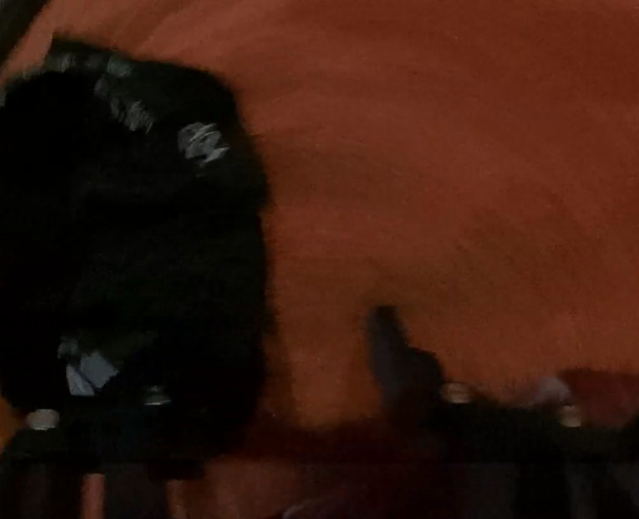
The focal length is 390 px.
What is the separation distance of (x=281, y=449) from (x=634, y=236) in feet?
0.437

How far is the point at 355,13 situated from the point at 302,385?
0.486 feet

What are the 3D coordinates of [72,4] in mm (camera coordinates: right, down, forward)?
(-270, -270, 293)

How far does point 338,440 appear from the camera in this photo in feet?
0.393

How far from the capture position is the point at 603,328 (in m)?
0.089

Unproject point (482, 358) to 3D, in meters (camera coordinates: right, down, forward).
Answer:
(0.047, 0.030, 0.105)

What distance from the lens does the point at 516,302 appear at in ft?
0.336

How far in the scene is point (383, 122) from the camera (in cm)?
12.9

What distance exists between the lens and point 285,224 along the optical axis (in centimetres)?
14.1

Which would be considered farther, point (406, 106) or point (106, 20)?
point (106, 20)

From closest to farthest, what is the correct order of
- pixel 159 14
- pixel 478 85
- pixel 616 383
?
pixel 616 383
pixel 478 85
pixel 159 14

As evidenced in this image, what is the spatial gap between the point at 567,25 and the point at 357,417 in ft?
0.504

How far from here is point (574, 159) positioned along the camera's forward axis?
98mm

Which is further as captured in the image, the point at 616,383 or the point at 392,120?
the point at 392,120

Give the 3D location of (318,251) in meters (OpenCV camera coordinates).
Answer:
(0.000, -0.003, 0.134)

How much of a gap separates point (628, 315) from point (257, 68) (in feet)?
0.573

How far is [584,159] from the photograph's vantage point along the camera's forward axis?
97mm

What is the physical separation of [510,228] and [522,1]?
0.291 feet

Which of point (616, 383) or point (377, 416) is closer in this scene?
point (616, 383)

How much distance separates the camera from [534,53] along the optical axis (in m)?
0.106

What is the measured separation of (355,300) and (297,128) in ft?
0.229

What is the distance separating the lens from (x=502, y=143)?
10.9 cm

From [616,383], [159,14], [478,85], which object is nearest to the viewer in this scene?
[616,383]
